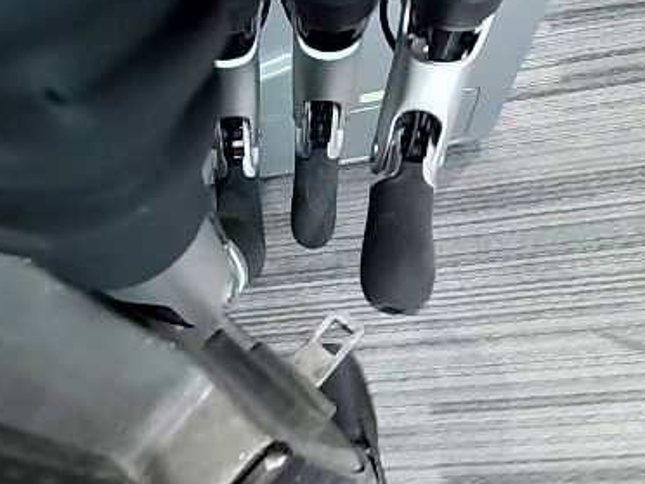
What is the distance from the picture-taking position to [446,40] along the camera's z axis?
0.119m

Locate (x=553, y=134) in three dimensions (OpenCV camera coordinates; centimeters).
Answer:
(25.2, -11.6, 65.3)

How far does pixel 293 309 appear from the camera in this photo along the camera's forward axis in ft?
1.955

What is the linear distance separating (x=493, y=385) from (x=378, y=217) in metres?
0.476

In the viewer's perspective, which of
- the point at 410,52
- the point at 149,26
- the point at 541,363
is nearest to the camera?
the point at 149,26

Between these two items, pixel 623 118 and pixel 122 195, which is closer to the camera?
pixel 122 195

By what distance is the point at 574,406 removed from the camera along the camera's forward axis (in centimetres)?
55.7

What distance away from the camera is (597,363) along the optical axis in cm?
56.9

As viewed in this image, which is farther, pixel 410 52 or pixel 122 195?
pixel 410 52

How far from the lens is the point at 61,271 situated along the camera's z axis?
72 millimetres

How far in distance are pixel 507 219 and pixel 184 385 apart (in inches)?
21.65

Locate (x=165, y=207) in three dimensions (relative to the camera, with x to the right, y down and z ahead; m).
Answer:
(-0.021, -0.005, 0.074)

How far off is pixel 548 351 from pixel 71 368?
0.553 meters

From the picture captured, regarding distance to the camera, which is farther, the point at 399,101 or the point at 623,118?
the point at 623,118

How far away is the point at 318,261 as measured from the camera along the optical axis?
2.011ft

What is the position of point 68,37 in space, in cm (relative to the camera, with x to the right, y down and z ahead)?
(-2.4, -1.9, 5.2)

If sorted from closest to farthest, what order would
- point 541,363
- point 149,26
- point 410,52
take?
point 149,26
point 410,52
point 541,363

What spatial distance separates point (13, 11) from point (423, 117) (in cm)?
10.6

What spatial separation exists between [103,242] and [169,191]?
11mm

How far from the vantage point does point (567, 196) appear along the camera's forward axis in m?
0.628

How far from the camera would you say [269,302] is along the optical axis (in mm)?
600

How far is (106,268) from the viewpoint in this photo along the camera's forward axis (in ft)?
0.245

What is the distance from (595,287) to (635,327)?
5.3 cm
